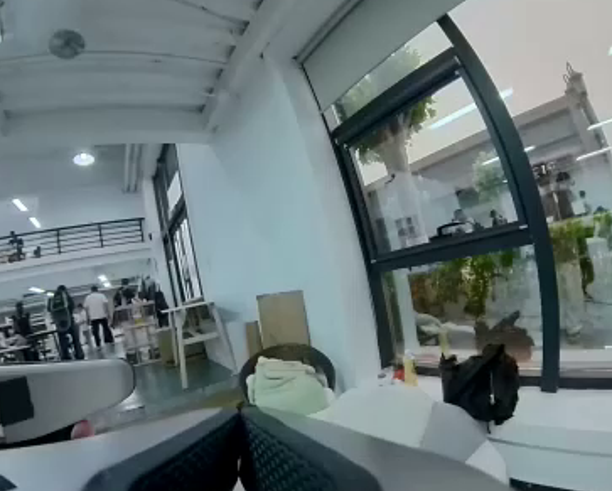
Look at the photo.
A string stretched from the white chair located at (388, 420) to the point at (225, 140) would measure 2.360 m.
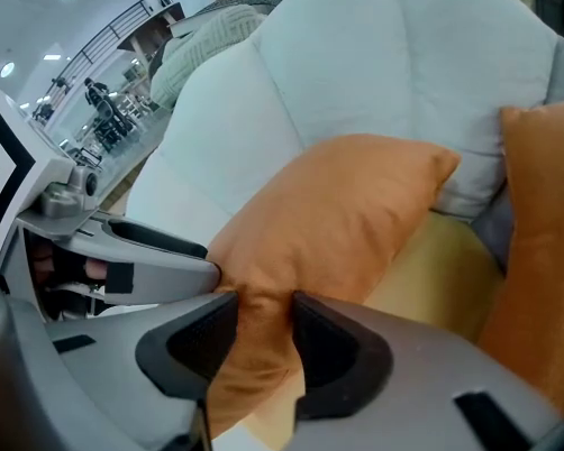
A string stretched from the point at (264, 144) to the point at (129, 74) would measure 3.132 m.
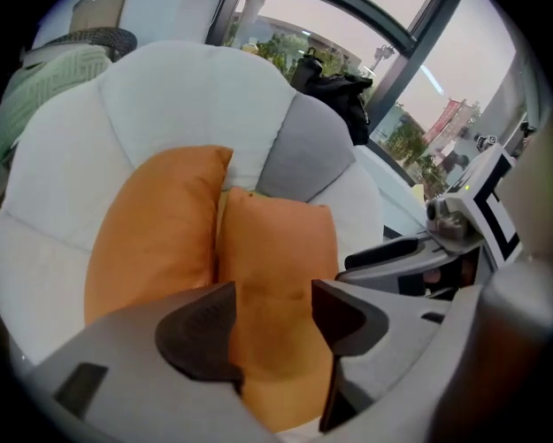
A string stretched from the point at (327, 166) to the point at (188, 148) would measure 0.317 m.
